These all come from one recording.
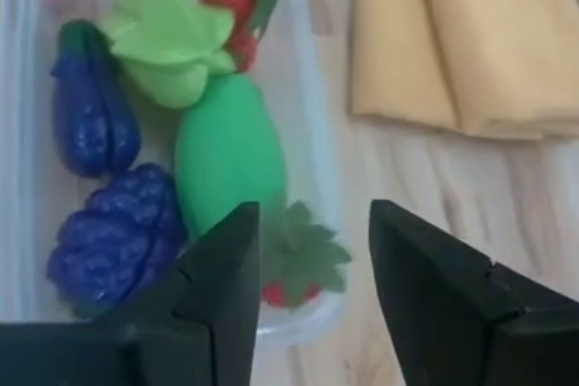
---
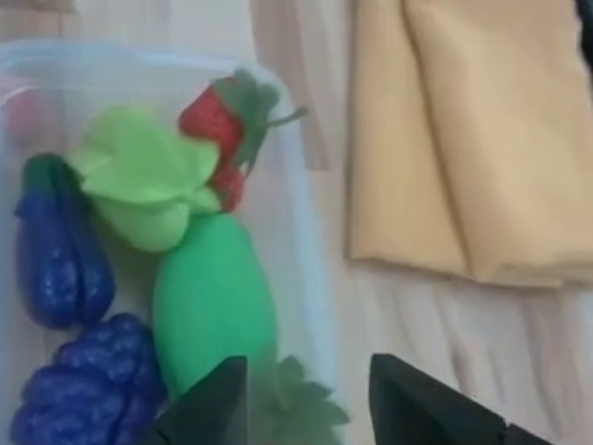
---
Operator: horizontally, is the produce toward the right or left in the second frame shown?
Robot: left
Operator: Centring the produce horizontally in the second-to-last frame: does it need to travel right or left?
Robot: right
